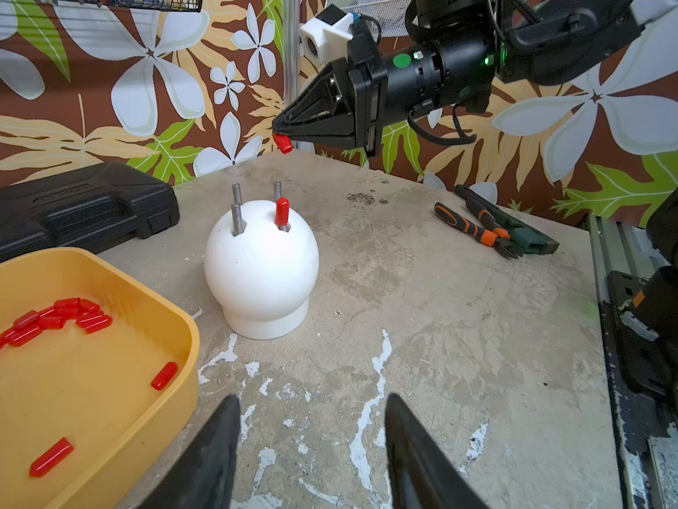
**Based on this photo, what's the distance between the tool case located at column 56, row 211 and the walls located at column 43, row 110?
a. 16 inches
b. 7 inches
c. 3 inches**
b. 7 inches

**closer one? the sleeves located at column 59, row 317 / the spot at column 300, row 424
a. the spot at column 300, row 424
b. the sleeves located at column 59, row 317**
a. the spot at column 300, row 424

**What's the depth of the walls located at column 43, row 110 in this frame?
a. 15 inches
b. 9 inches**
a. 15 inches

**Depth of the ball located at column 263, row 273 from the viewer?
a. 5 inches
b. 2 inches
c. 10 inches
d. 20 inches**
c. 10 inches

**So how far away from us is the worktop located at column 438, row 331 in this picture?
a. 13 inches
b. 6 inches**
a. 13 inches

**What is the depth value of the tool case located at column 56, row 211?
a. 23 inches
b. 13 inches**
b. 13 inches

